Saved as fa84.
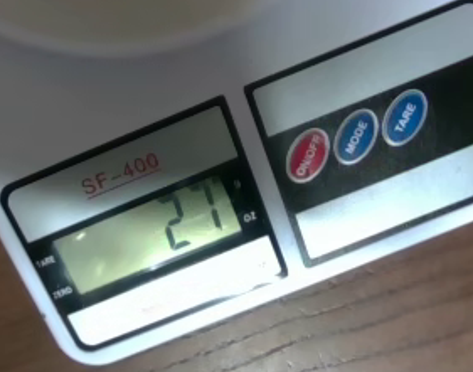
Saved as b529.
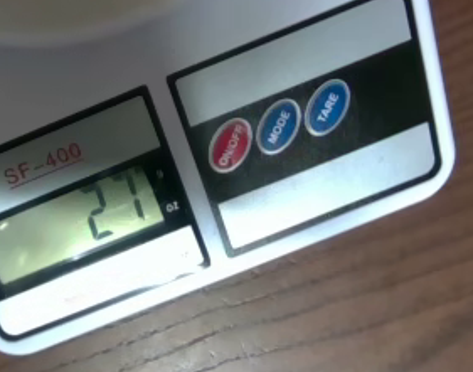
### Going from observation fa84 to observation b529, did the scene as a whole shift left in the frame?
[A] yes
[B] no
A

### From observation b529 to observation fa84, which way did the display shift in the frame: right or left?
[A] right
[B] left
A

